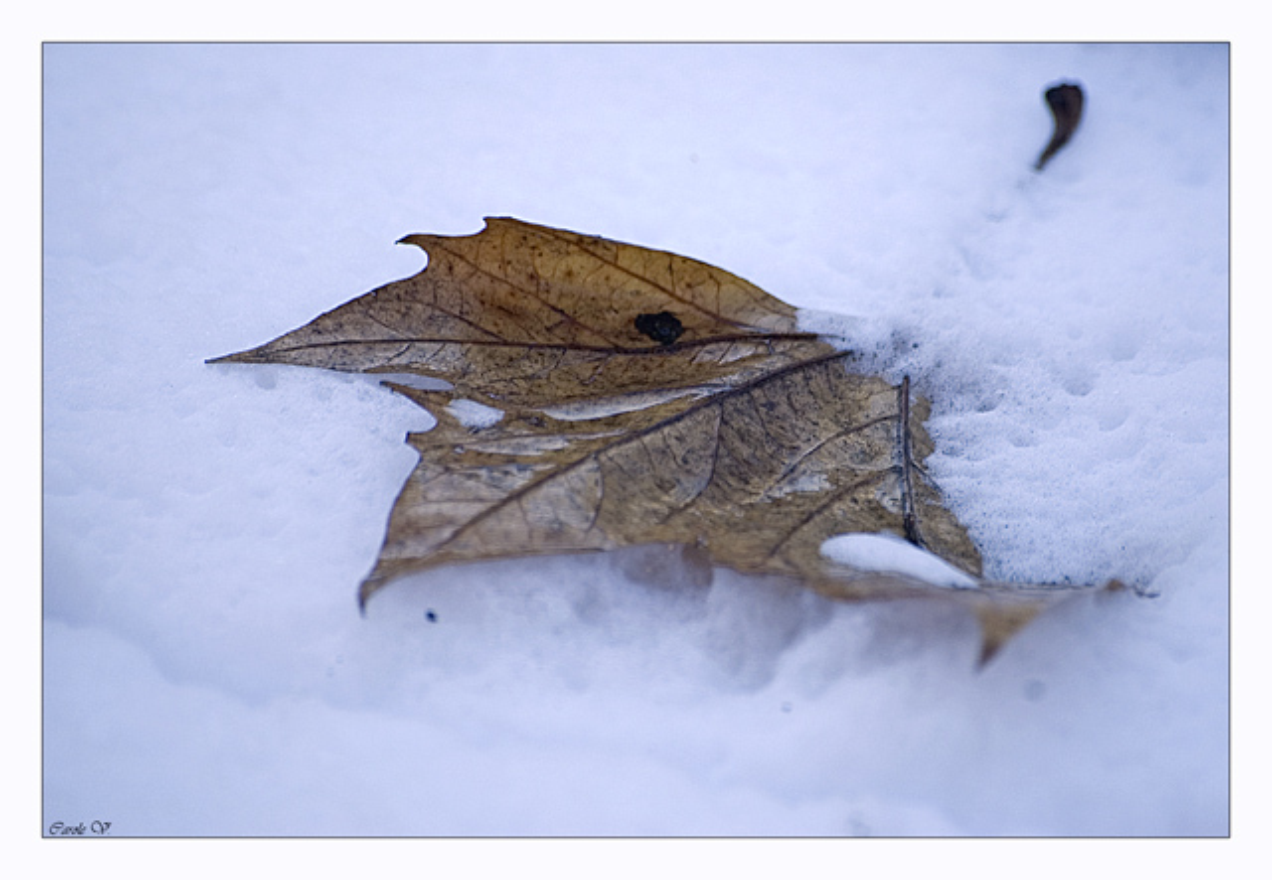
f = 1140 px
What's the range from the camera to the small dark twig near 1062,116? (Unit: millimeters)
222 mm
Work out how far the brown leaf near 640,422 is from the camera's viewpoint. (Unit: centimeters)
16.4 cm
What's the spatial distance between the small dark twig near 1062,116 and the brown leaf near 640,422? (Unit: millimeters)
117 mm
